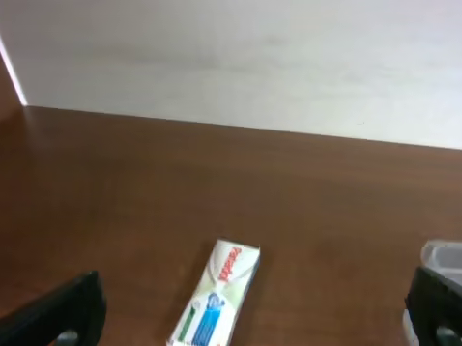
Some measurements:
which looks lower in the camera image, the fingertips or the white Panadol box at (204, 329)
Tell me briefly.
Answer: In the camera image, the white Panadol box at (204, 329) appears lower than the fingertips.
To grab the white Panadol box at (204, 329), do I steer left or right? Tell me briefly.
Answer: Looks like left.
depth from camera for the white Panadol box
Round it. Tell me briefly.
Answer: Close to 27 centimetres.
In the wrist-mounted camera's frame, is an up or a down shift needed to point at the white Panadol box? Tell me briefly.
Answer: Looks like down.
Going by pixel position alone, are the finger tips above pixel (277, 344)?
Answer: Yes.
